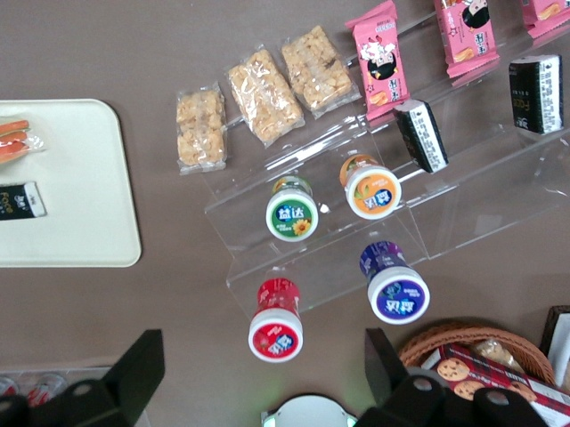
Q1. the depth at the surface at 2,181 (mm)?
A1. 531

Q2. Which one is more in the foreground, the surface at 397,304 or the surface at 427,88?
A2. surface at 397,304

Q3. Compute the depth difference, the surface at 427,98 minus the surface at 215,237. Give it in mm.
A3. -107

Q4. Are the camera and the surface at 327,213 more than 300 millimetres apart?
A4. yes

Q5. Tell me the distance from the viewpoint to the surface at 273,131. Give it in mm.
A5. 448

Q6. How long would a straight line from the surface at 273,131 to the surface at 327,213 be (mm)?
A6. 158

